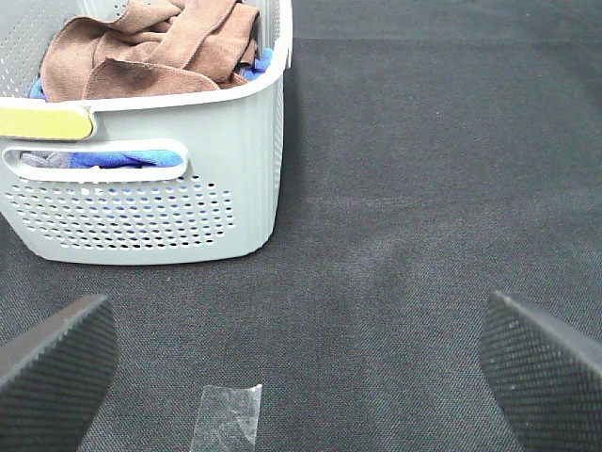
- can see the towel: Yes.
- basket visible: Yes.
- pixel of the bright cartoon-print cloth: Not in view.
